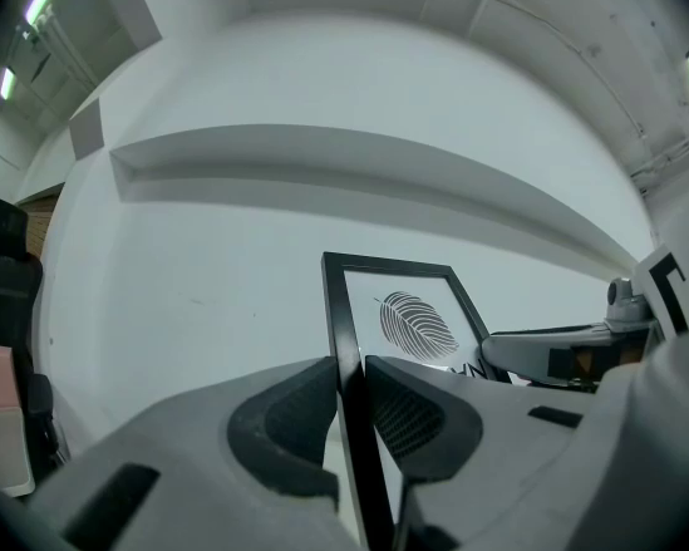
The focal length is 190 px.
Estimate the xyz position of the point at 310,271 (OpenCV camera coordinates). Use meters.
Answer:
(-0.085, -0.009, 0.471)

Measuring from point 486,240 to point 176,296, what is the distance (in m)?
0.952

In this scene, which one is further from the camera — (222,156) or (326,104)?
(222,156)

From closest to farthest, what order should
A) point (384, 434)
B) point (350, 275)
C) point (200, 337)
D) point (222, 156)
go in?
point (384, 434), point (350, 275), point (200, 337), point (222, 156)

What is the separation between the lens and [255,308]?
0.450 m

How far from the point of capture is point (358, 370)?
0.113m

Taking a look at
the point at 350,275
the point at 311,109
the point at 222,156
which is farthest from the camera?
the point at 222,156

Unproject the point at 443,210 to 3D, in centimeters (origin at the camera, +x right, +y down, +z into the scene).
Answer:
(30.4, -19.9, 51.8)

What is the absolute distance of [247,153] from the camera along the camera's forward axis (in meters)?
0.461

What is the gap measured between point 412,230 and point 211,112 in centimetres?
67.9

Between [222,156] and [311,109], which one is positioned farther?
[222,156]

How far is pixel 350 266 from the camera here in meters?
0.152

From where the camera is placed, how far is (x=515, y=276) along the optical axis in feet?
1.631

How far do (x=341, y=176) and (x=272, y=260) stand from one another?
12.43 inches

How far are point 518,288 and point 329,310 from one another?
0.690 metres

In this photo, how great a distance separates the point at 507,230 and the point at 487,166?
276 mm

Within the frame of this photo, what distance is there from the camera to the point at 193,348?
1.384 feet

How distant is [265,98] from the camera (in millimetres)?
377

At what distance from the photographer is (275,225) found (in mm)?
486

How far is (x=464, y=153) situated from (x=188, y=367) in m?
0.923

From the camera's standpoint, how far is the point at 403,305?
0.484 ft

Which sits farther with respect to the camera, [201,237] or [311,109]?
[201,237]

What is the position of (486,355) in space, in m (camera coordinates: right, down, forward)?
(0.125, 0.073, 0.138)
